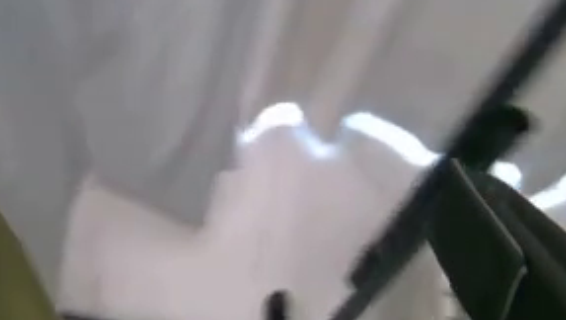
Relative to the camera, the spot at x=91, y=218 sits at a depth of four feet.
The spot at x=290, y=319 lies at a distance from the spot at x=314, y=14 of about two feet.
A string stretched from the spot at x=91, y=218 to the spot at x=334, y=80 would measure two feet.
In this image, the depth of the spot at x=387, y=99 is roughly five feet.
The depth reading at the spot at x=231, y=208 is four feet.
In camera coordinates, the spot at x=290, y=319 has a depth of four feet.
